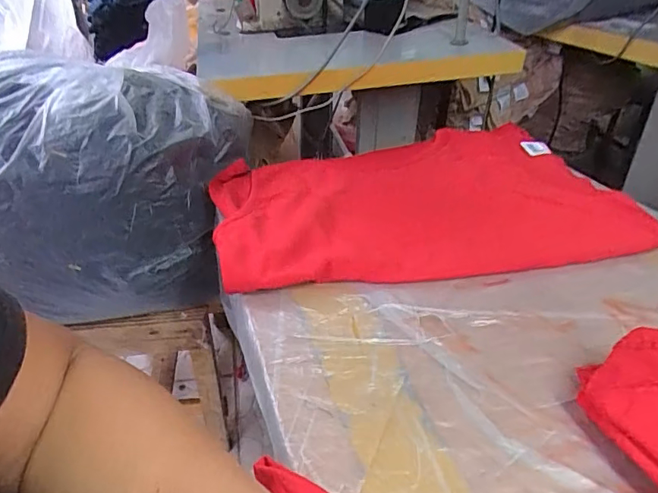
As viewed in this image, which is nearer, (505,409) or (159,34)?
(505,409)

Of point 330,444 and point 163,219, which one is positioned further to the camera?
point 163,219

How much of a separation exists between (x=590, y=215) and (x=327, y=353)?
0.363 m

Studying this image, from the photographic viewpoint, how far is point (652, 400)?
0.352 m

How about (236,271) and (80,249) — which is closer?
(236,271)

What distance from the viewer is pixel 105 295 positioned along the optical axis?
0.681 meters

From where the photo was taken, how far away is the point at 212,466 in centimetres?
22.6

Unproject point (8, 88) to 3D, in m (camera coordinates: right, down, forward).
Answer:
(-0.449, -0.222, 0.648)

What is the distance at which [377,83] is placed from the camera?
809 millimetres

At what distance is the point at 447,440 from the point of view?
1.232ft

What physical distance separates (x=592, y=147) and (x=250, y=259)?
1.675 meters

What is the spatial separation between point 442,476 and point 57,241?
21.60 inches

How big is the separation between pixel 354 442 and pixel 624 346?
8.45 inches

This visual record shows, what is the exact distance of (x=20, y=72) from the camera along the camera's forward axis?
679mm

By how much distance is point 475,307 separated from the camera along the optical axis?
495mm

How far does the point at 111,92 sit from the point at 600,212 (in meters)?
0.641

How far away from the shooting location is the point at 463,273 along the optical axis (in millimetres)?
543

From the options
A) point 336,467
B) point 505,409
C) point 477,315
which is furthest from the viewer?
point 477,315

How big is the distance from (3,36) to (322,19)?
5.810 feet

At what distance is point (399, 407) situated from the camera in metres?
0.399

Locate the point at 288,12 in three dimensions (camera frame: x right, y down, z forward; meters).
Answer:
(-0.085, -0.473, 0.994)

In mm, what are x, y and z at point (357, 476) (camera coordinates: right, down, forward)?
(18, 158, 345)

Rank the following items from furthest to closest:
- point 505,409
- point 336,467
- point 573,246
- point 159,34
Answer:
point 159,34 → point 573,246 → point 505,409 → point 336,467
